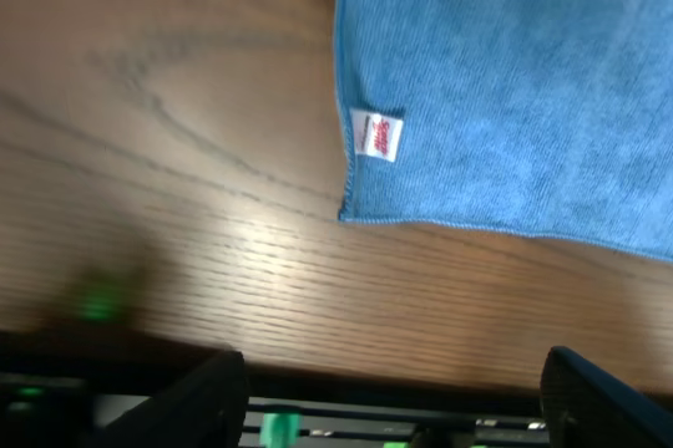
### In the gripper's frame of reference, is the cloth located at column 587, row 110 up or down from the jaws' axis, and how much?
3.4 cm up

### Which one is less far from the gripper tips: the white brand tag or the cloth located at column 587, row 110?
white brand tag

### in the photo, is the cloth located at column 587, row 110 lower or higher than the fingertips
higher

